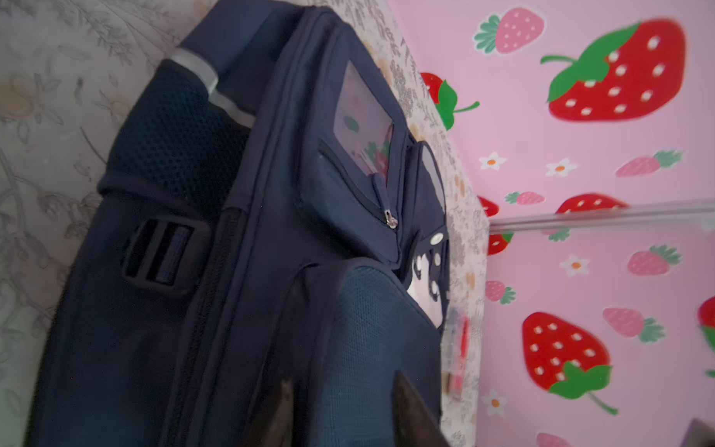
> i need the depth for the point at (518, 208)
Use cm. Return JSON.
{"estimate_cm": 80.6}
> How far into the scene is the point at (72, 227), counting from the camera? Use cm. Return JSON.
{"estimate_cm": 13.0}
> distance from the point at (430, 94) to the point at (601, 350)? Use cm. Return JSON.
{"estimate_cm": 66.5}
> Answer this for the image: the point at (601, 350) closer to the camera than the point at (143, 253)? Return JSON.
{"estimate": false}
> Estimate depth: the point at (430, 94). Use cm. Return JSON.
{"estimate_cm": 56.5}
